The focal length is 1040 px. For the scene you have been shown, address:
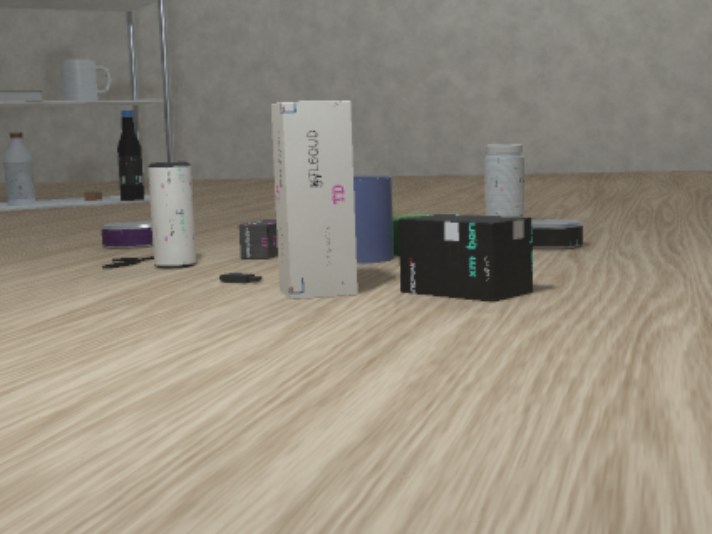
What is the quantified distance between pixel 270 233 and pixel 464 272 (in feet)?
1.486

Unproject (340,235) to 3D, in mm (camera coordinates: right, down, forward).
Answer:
(-15, -32, 1054)

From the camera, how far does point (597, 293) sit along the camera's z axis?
1.017 metres

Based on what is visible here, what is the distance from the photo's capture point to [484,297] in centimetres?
99.6

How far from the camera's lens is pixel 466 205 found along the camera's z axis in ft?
7.413

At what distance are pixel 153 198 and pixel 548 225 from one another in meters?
0.518

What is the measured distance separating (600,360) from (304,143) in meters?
0.425

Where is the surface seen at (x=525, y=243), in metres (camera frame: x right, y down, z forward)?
(0.168, -0.023, 1.021)

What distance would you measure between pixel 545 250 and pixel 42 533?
3.358ft

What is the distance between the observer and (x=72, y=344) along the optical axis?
0.867 meters

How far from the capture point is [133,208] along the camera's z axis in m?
2.501

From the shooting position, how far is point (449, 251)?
1.020 metres

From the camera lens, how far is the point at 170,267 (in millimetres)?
1329

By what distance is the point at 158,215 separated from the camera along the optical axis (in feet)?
4.341

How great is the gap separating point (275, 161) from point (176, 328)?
0.817ft

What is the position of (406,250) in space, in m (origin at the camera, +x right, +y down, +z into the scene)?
(0.052, -0.017, 1.059)

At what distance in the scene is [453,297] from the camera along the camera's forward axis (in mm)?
1024
